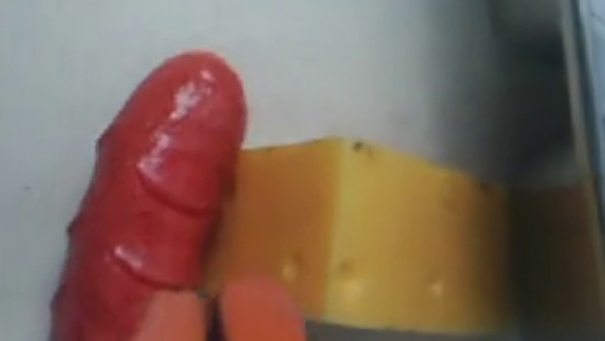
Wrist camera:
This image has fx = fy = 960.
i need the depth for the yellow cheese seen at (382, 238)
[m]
0.181 metres
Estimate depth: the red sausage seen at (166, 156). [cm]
19.4 centimetres
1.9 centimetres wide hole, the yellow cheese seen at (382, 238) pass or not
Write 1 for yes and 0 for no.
0
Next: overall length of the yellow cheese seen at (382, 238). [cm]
6.4 centimetres
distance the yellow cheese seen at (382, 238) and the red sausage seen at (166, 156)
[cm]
4.6 centimetres
